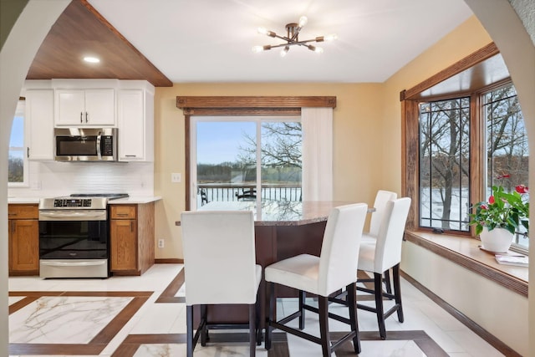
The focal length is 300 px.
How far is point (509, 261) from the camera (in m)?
2.199
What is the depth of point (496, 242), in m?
2.381
